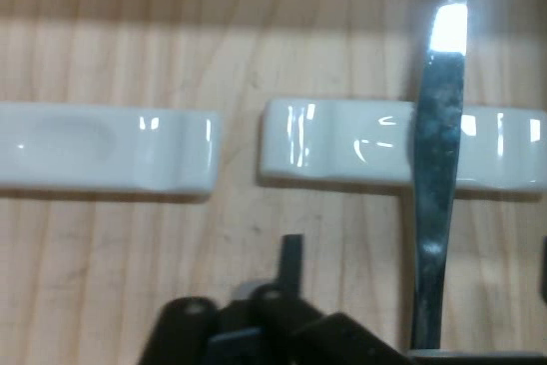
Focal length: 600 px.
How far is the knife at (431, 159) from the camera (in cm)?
23.2
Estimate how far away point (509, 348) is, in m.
0.230
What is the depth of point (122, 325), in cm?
23.0
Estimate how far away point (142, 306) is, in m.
0.232
